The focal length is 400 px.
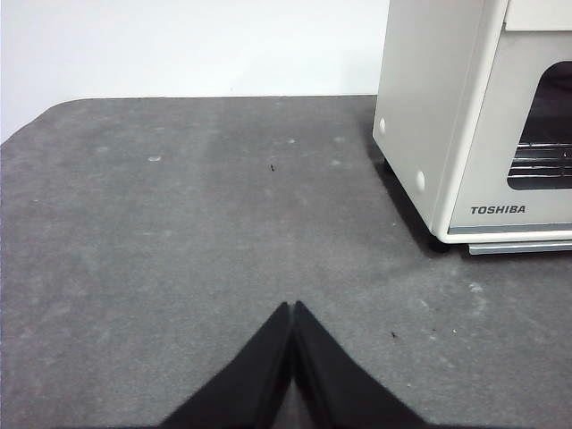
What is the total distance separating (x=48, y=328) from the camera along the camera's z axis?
273mm

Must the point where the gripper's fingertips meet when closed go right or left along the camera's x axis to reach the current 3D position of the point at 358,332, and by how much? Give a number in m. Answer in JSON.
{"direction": "right", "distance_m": 0.043}

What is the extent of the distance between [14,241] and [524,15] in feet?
1.36

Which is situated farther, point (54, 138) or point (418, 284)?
point (54, 138)

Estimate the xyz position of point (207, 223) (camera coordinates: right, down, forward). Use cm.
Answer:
(-8.0, 0.8, 37.9)

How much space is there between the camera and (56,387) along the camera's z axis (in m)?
0.24

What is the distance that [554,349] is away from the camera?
0.849 feet

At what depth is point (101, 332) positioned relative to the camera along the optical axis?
271 mm

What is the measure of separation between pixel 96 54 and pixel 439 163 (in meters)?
0.60

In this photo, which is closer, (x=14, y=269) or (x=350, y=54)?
(x=14, y=269)

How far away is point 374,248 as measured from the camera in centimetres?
34.9

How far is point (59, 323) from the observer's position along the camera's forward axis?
27.7 centimetres

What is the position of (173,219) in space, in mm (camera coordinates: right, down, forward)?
(-113, 4, 385)

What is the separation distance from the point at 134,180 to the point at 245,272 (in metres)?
0.20

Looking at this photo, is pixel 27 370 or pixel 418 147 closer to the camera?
pixel 27 370

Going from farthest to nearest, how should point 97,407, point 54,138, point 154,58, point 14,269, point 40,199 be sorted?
point 154,58
point 54,138
point 40,199
point 14,269
point 97,407

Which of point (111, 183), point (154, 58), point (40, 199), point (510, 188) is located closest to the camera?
point (510, 188)

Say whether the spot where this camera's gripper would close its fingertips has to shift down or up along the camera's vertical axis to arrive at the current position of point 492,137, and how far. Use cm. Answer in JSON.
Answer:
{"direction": "up", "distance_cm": 8.0}

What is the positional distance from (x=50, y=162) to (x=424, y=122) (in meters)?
0.43

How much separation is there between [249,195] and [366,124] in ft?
0.86

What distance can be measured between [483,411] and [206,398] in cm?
20.5

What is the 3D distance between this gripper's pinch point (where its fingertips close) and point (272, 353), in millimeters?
34

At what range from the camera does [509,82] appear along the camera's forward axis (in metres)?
0.25

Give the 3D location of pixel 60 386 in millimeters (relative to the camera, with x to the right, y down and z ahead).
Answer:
(-135, 100, 237)

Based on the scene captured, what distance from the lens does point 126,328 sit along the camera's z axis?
273 millimetres

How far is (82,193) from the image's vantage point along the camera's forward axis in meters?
0.43

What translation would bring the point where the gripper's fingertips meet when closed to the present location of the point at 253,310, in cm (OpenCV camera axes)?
(-2.9, 3.8, 16.4)
